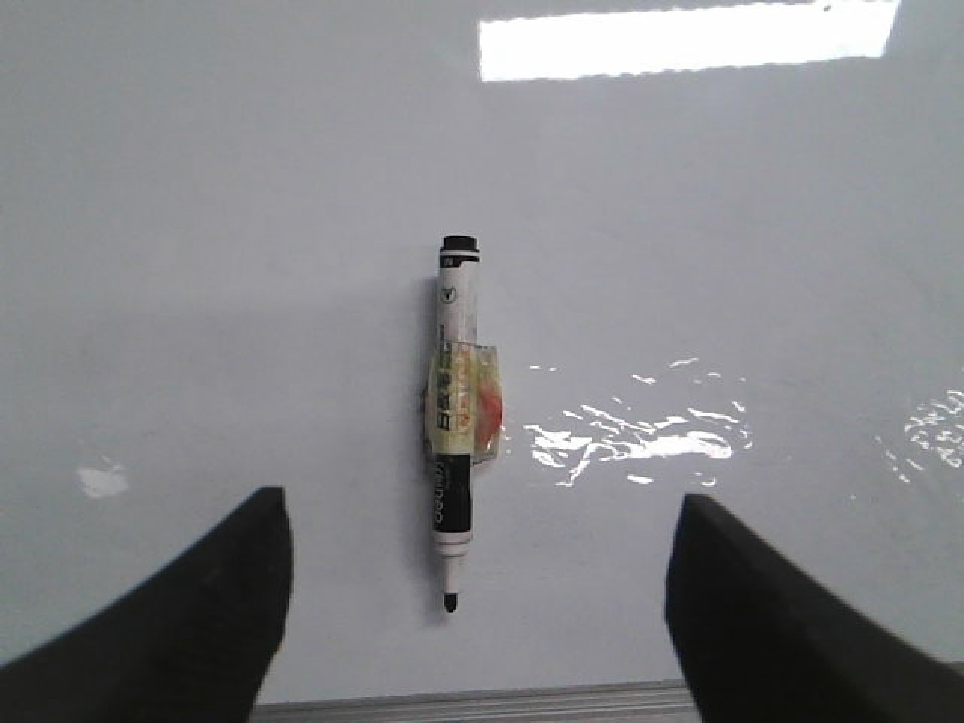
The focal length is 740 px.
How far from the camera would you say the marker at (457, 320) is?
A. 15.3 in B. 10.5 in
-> B.
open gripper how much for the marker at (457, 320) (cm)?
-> 1.4 cm
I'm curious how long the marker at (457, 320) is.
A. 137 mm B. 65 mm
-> A.
